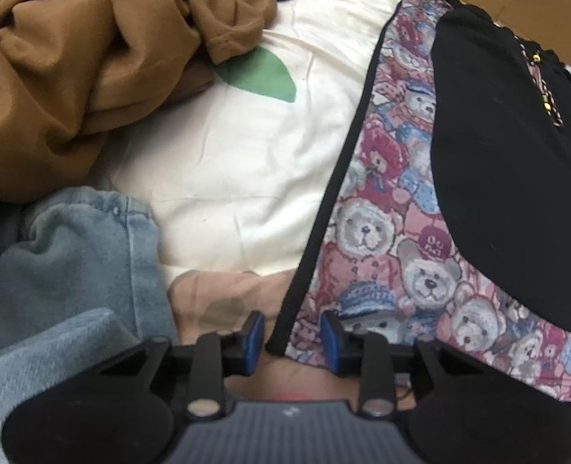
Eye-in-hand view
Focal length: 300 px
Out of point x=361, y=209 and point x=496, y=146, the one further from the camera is point x=496, y=146.
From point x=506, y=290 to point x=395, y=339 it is 10.7 centimetres.
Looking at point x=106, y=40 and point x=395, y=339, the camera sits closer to point x=106, y=40.
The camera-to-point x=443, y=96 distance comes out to 22.5 centimetres.
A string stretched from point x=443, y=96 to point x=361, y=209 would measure 15.9 centimetres.
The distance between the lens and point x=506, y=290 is 17.2 centimetres.
